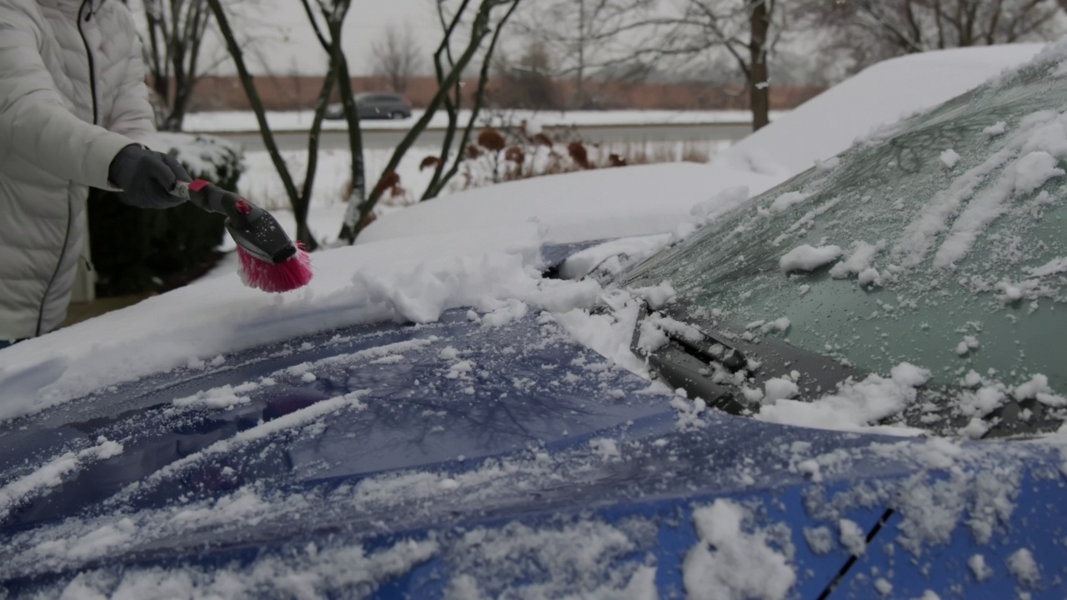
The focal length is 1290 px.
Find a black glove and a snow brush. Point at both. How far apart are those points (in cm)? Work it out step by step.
Black glove: at (147, 177), depth ≈ 179.9 cm
Snow brush: at (253, 238), depth ≈ 174.6 cm
Difference across the image ≈ 18.3 cm
Depth difference = 179.9 − 174.6 = 5.3 cm
Total distance = √(difference across the image² + depth difference²) = √(18.3² + 5.3²) = 19.1 cm
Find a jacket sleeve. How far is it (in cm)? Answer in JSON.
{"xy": [132, 92], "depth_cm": 229.4}
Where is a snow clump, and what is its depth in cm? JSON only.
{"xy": [808, 257], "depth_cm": 155.1}
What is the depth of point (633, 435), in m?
1.345
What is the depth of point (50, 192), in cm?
212.6
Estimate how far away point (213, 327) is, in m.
1.724
